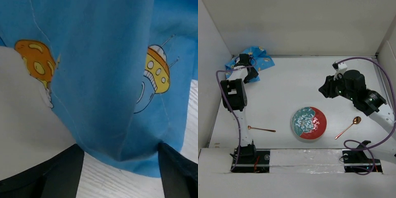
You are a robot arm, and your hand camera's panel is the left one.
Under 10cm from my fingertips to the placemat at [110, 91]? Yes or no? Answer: Yes
